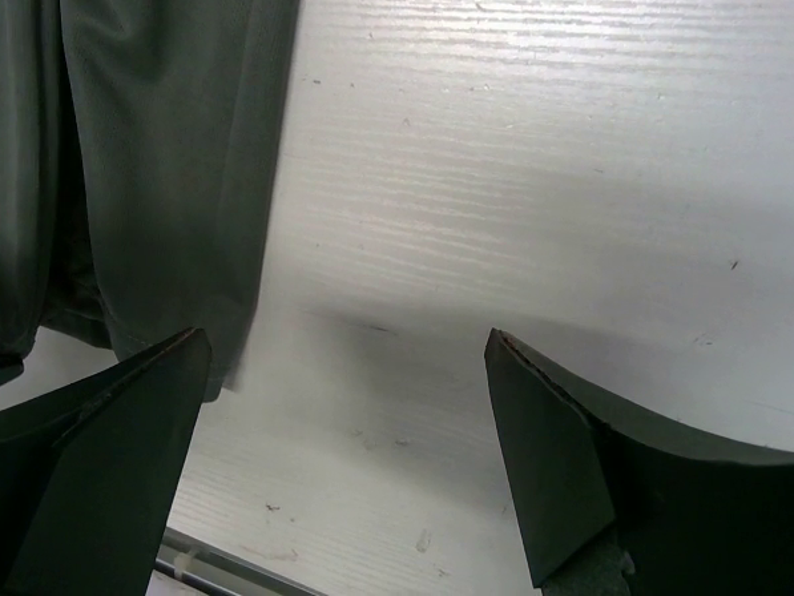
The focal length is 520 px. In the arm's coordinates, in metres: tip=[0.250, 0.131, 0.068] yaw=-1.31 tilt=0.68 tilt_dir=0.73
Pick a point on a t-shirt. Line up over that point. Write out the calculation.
T-shirt: at (116, 131)
Going straight down, the gripper lands at: (405, 288)
Offset right in the picture ≈ -0.119 m
Offset up in the picture ≈ 0.058 m
Picture right, in the arm's axes = (cos(yaw), sin(yaw)) = (cos(-1.31), sin(-1.31)) = (0.258, -0.966)
Picture up, in the arm's axes = (-sin(yaw), cos(yaw)) = (0.966, 0.258)
Move = offset right × picture right + offset up × picture up = -0.119 × (0.258, -0.966) + 0.058 × (0.966, 0.258) = (0.025, 0.130) m
New position = tip + move = (0.250, 0.131) + (0.025, 0.130) = (0.275, 0.261) m
Distance to move = √(0.025² + 0.130²) = 0.132 m
Lined up to begin with (within 0.02 m)? 0.132 ≥ 0.02, so no
